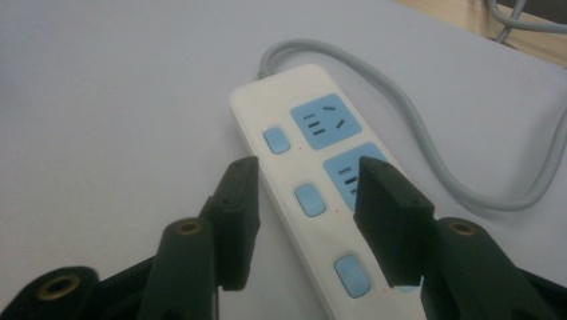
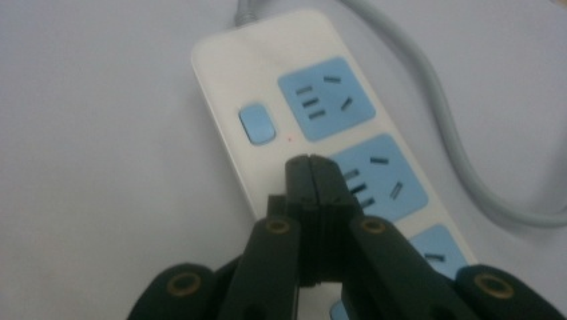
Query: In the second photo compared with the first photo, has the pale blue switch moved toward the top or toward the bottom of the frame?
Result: toward the top
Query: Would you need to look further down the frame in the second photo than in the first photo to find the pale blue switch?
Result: no
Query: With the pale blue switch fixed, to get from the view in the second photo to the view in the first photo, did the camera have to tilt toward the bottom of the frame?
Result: no
